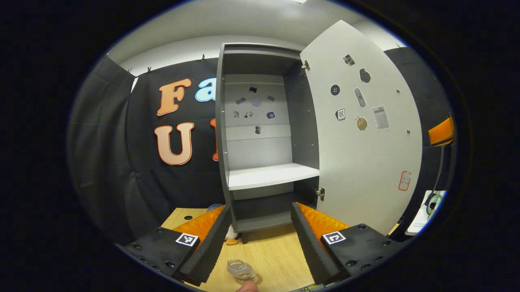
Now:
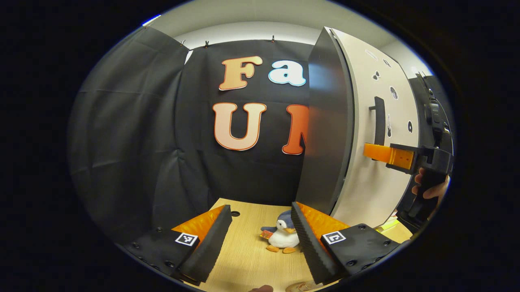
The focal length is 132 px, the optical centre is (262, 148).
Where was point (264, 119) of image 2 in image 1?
[194, 134]
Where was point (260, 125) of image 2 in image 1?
[191, 141]
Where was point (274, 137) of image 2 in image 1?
[204, 148]
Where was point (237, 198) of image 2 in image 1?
[189, 205]
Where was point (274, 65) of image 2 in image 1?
[200, 84]
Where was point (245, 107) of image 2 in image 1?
[178, 127]
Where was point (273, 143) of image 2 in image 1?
[204, 154]
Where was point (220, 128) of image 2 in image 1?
[162, 148]
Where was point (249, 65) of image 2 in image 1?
[180, 89]
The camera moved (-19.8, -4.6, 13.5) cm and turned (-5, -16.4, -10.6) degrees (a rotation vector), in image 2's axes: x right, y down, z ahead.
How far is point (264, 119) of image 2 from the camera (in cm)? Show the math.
Match in image 1: (194, 134)
Lens distortion: too large to triangulate
Depth ~ 72.3 cm
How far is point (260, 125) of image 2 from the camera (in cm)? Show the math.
Match in image 1: (191, 141)
Lens distortion: too large to triangulate
Depth ~ 73.0 cm
